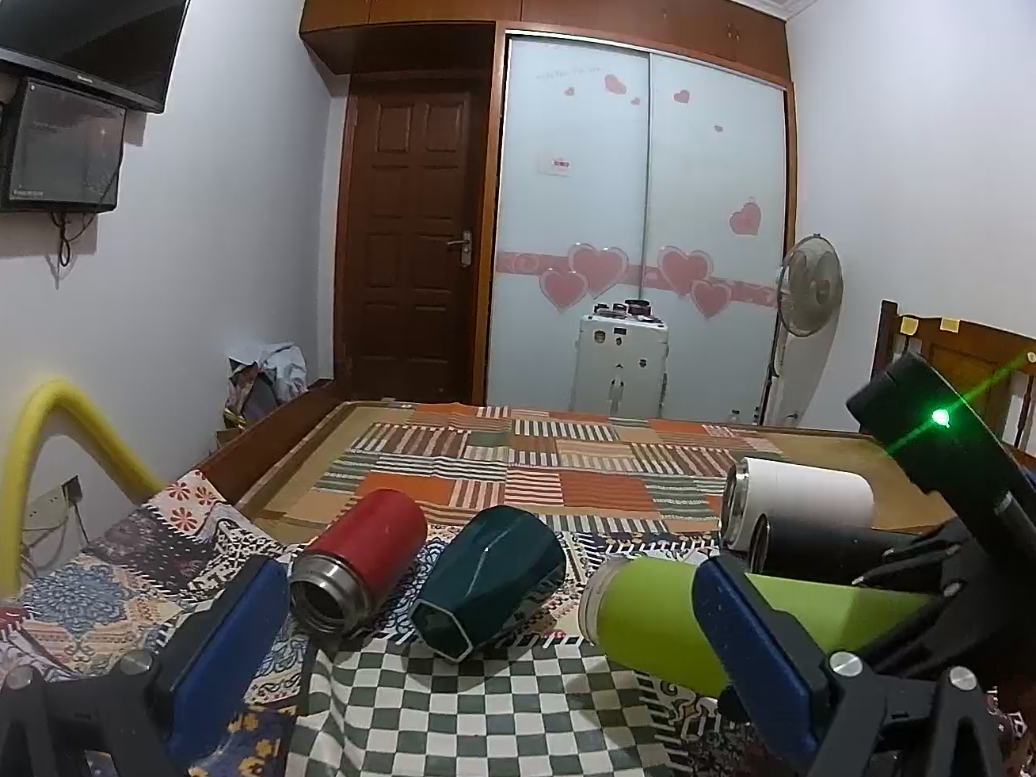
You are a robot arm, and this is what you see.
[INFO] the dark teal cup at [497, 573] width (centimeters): 6
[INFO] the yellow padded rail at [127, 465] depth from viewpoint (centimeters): 109
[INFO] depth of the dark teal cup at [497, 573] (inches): 10
